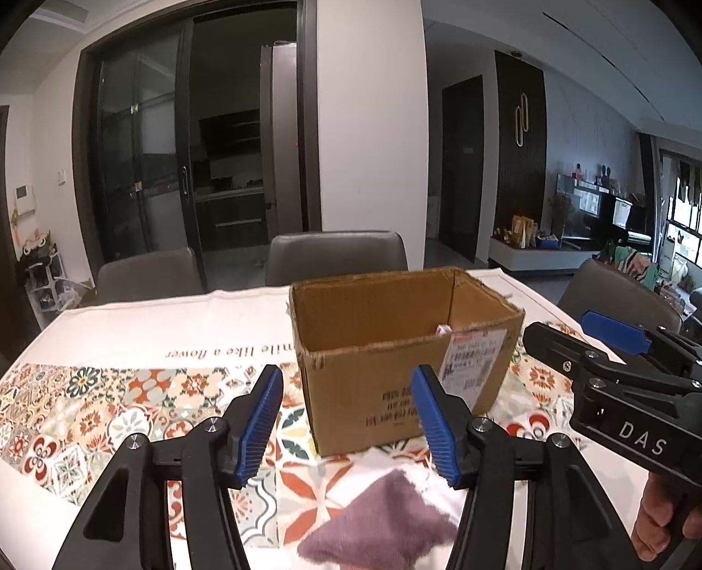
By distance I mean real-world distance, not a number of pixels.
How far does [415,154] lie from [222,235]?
8.381 ft

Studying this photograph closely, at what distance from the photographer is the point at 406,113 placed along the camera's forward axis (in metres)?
1.27

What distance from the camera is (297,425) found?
31.6cm

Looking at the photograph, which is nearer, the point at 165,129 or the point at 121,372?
the point at 121,372

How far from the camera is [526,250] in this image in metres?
2.13

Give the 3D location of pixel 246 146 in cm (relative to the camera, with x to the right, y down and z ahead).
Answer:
(-125.8, -169.9, 298.0)

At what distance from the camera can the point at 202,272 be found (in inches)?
60.98

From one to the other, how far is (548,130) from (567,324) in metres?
2.80

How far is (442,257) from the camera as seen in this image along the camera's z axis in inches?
120.04

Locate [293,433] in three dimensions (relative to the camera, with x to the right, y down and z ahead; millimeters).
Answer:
(-70, 179, 305)

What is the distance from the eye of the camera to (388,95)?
48.08 inches

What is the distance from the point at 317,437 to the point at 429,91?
12.952 feet

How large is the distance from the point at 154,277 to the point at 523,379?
2.894 ft

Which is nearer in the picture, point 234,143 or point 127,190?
point 127,190

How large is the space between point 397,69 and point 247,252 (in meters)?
2.58

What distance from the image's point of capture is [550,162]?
7.299 feet

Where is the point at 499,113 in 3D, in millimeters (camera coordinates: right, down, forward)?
(1363, -1599, 2002)

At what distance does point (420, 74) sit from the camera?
46.55 inches

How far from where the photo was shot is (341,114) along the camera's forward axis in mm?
1235

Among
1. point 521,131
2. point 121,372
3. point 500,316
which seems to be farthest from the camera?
point 521,131

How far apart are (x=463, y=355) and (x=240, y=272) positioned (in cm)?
264.5

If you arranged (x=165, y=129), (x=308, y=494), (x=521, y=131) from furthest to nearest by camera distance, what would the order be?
(x=521, y=131) > (x=165, y=129) > (x=308, y=494)

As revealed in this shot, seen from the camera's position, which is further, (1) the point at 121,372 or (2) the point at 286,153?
(2) the point at 286,153
